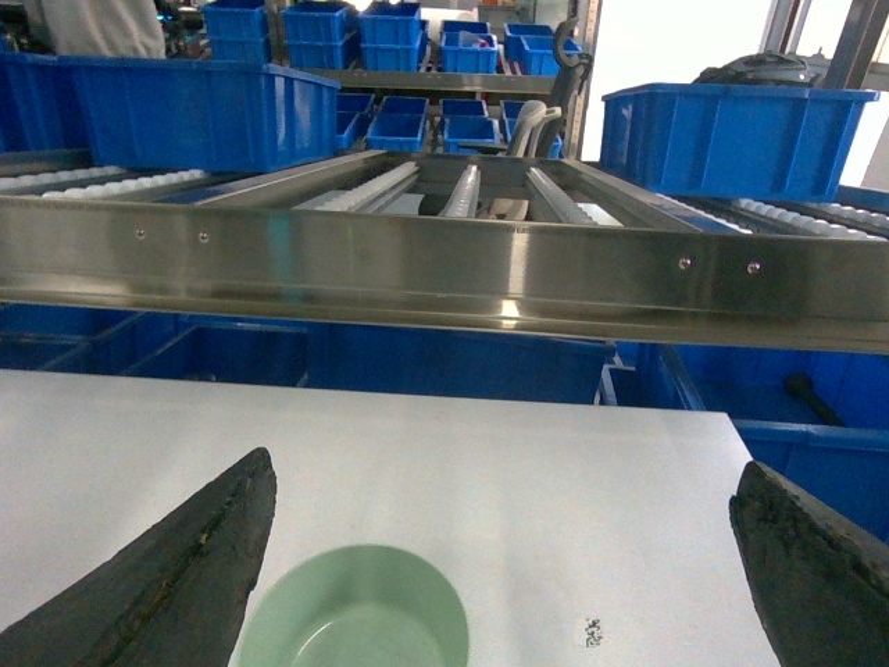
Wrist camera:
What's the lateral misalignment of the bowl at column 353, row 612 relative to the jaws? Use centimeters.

left: 7.5

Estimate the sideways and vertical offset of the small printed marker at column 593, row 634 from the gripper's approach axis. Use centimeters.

right: 7.3, down: 25.5

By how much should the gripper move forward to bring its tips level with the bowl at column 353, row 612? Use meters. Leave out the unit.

0.137

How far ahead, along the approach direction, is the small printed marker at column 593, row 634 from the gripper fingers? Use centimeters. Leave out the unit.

13.1

